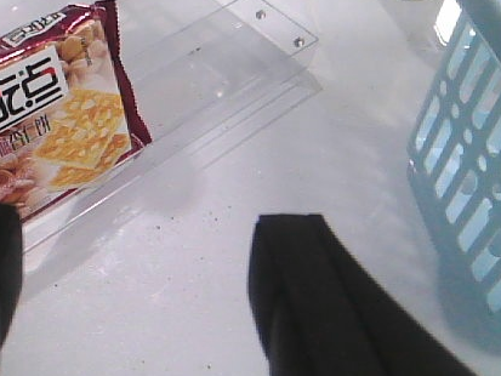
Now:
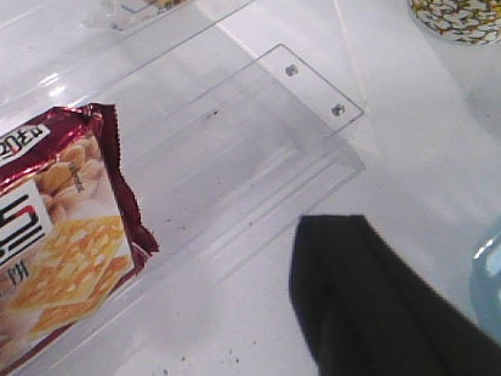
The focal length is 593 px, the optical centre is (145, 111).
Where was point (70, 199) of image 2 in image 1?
[82, 70]
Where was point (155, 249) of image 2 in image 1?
[149, 141]
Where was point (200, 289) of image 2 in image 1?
[185, 174]
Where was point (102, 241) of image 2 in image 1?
[106, 116]
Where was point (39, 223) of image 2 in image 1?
[58, 85]
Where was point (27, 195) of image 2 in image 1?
[49, 58]
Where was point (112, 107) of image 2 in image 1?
[113, 2]
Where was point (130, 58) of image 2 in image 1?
[126, 10]
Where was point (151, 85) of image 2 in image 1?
[144, 30]
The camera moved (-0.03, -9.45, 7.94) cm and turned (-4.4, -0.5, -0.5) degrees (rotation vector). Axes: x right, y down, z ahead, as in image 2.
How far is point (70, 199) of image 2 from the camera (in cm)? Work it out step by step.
Match in image 1: (82, 70)
Lens distortion: small
Corrected for the turn = (82, 70) rotated by (4.4, 0.5, 0.5) degrees = (87, 23)
Shift in y = 23 - 199 = -176 px
Pixels from centre = 23 - 111 = -88 px
Depth = (focal length · move down - pixels from centre · move ahead) / shift = (593 · (-9.45) - (-88) · 7.94) / (-176) = (-5603.85 - (-698.72)) / (-176) = -4905.13 / (-176) = 27.9 cm
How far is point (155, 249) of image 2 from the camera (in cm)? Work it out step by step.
Match in image 1: (149, 141)
Lens distortion: small
Corrected for the turn = (149, 141) rotated by (4.4, 0.5, 0.5) degrees = (154, 95)
Shift in y = 95 - 249 = -154 px
Pixels from centre = 95 - 111 = -16 px
Depth = (focal length · move down - pixels from centre · move ahead) / shift = (593 · (-9.45) - (-16) · 7.94) / (-154) = (-5603.85 - (-127.04)) / (-154) = -5476.81 / (-154) = 35.6 cm
